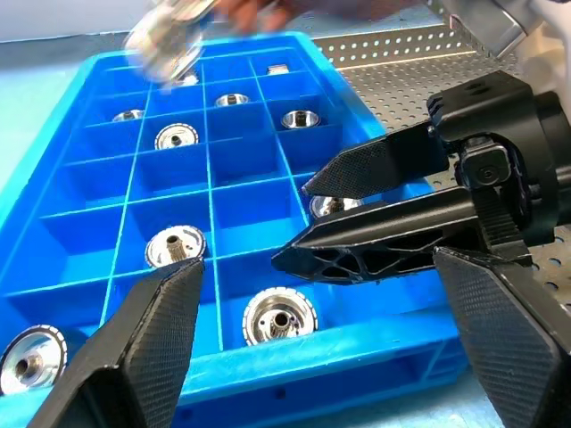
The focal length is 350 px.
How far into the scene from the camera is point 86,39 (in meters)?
0.53

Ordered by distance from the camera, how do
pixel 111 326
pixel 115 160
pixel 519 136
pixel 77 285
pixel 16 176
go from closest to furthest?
pixel 111 326 < pixel 519 136 < pixel 77 285 < pixel 16 176 < pixel 115 160

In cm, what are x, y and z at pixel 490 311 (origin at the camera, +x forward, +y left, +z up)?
(7.7, -4.5, -2.1)

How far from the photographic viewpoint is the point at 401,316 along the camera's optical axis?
5.00 inches

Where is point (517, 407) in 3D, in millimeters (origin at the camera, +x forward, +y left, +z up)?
(68, -45, -37)

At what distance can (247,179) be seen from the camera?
0.27 meters

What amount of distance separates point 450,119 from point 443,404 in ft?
0.42

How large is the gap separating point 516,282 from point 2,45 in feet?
2.34

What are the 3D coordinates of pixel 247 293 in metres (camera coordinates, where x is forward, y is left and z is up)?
(0.196, 0.021, -0.043)

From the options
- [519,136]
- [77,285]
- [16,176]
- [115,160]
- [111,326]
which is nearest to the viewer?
[111,326]

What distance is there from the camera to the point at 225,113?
285mm

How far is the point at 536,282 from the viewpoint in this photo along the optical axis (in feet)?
0.24

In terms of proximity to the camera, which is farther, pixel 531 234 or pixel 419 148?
pixel 419 148

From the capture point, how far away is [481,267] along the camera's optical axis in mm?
81

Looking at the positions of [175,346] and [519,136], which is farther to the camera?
[519,136]

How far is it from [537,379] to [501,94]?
8.6cm

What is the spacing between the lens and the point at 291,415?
5.79 inches

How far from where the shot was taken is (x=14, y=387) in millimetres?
143

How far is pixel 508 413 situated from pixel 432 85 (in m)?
0.40

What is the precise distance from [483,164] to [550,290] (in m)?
0.14

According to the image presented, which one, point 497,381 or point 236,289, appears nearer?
point 497,381

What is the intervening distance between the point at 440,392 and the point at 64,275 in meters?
0.22

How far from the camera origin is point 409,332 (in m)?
0.12
